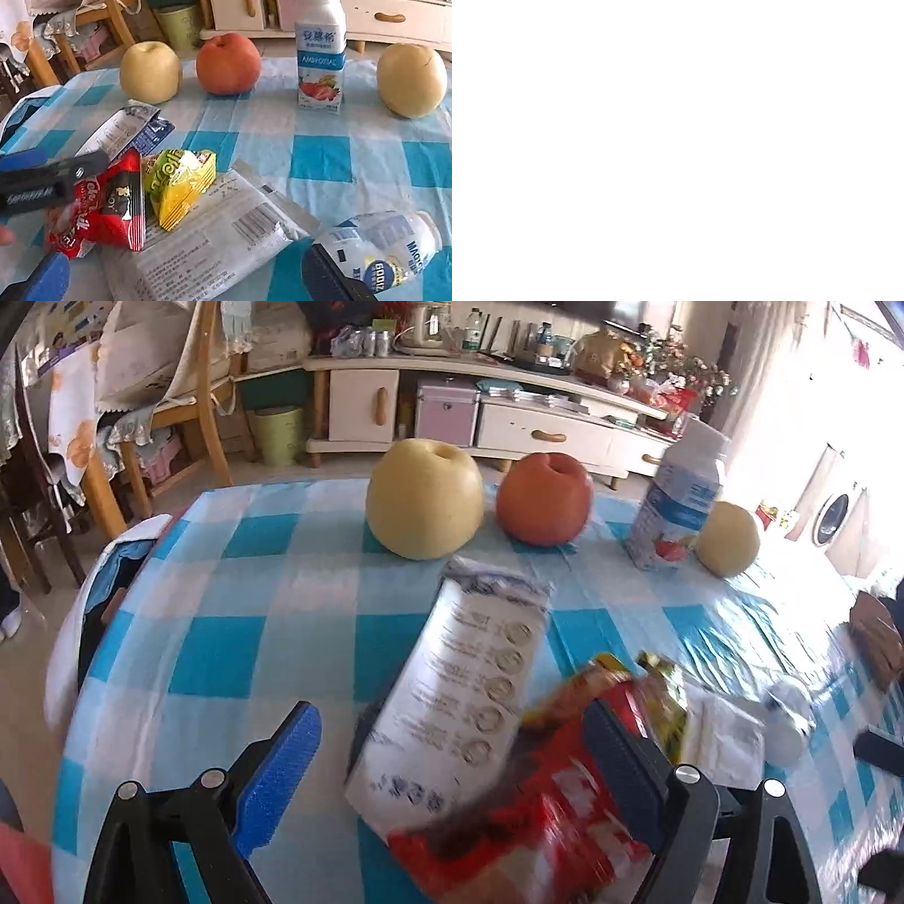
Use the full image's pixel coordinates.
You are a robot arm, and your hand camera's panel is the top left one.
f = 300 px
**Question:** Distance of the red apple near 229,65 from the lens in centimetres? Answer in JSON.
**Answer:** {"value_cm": 31.5}

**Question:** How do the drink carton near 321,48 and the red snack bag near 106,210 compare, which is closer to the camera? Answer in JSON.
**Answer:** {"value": "red snack bag"}

